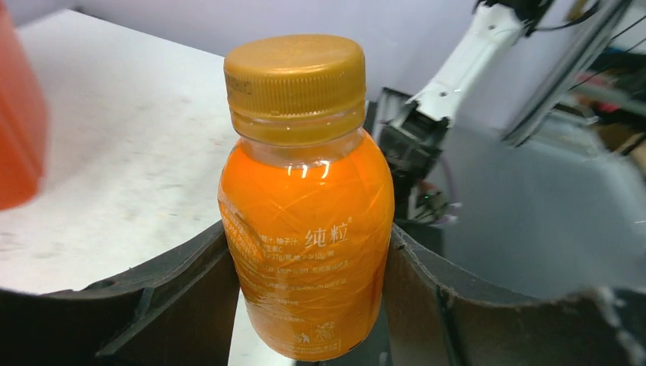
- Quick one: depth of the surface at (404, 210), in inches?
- I'd say 20.4 in.
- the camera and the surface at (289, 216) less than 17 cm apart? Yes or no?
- yes
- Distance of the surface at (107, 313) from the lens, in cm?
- It's 5.3 cm away.
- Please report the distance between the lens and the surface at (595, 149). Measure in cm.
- 77.4 cm or so.
